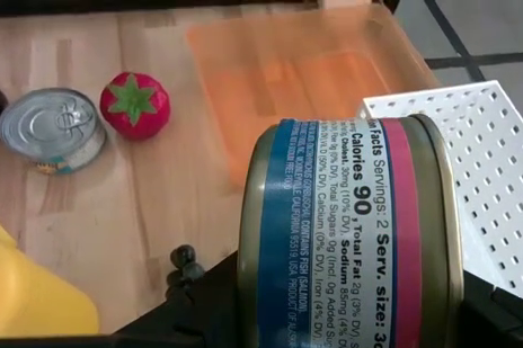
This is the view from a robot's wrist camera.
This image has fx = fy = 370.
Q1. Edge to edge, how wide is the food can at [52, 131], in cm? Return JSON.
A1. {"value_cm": 9}

